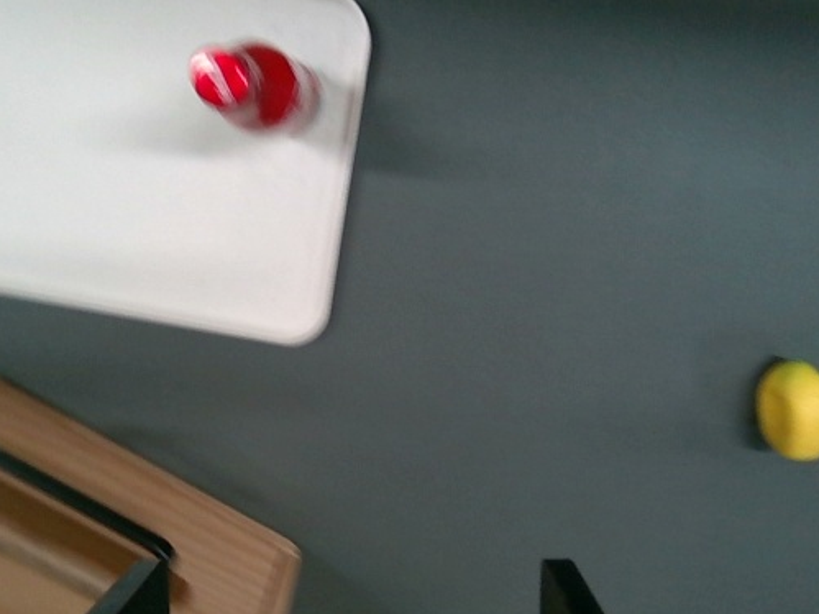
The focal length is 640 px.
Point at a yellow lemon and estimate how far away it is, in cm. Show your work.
Position in the image: (796, 399)
Edge pixels: (797, 361), (797, 460)
Span in the image = 460 - 361 = 99 px
True span ≈ 8.0 cm
Depth = focal length · true span / span in the image = 640 · 8.0 / 99 = 51.7 cm
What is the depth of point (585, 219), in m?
0.491
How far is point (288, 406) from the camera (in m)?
0.546
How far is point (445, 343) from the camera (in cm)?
52.6
